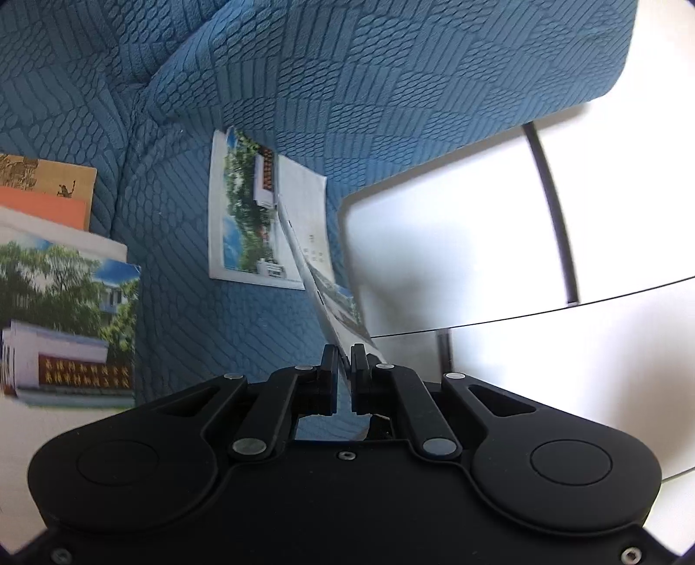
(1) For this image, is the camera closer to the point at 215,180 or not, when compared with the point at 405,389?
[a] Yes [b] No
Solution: [b] No
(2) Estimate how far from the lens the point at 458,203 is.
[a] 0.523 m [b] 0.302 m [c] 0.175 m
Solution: [a] 0.523 m
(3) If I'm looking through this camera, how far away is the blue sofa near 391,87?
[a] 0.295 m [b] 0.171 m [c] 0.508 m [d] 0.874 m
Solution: [a] 0.295 m
